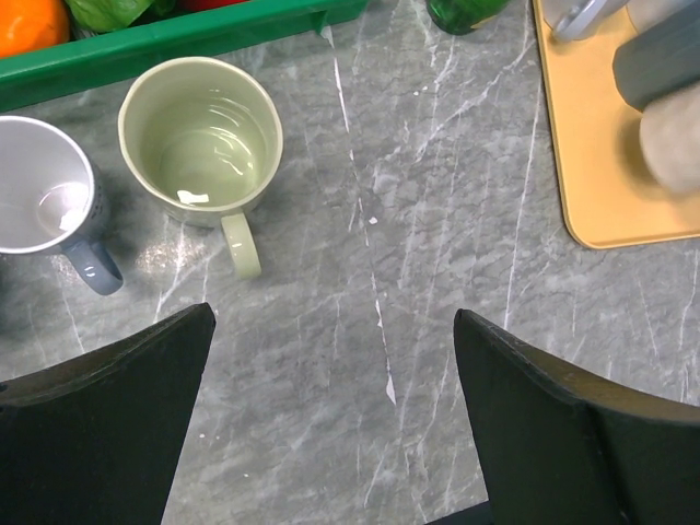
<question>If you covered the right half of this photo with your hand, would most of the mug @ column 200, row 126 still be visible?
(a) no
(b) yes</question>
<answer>(b)</answer>
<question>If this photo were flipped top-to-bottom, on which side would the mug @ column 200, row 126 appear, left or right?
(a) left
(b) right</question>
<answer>(a)</answer>
